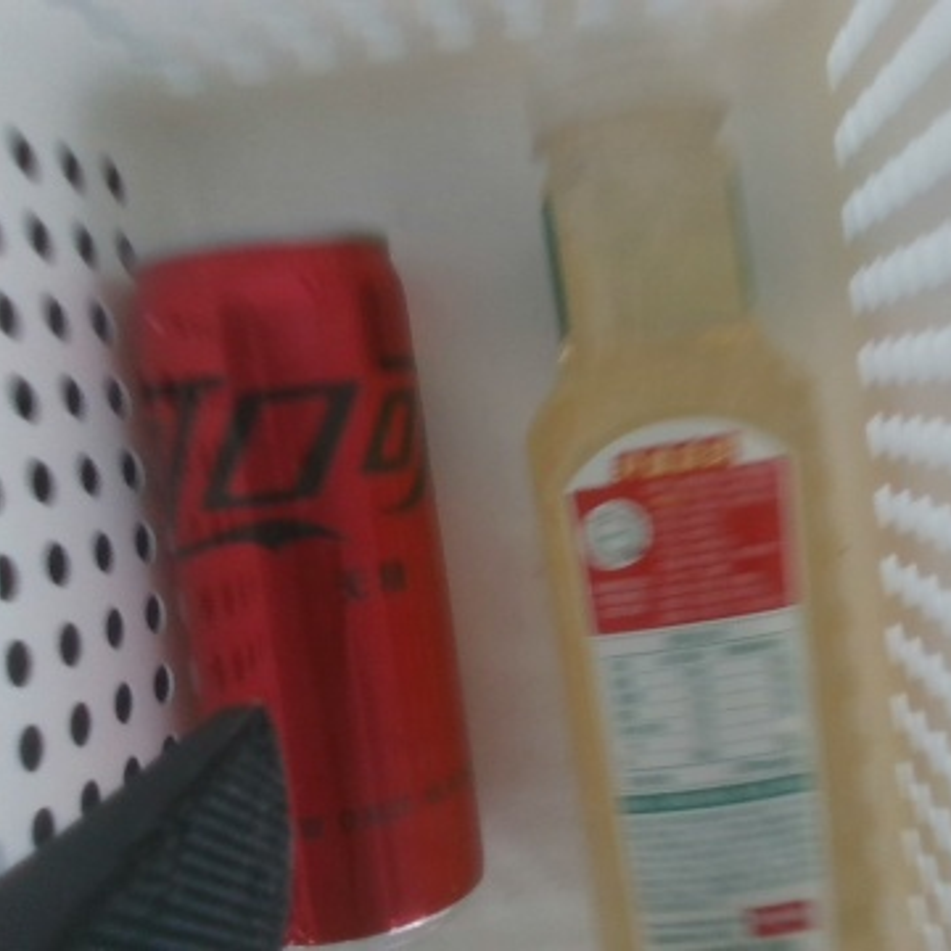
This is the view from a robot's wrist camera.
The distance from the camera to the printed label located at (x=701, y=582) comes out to 21 centimetres.
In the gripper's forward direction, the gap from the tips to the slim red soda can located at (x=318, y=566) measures 10 centimetres.
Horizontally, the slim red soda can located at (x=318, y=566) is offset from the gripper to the left.
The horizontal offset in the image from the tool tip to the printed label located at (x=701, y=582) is 1 centimetre to the right.
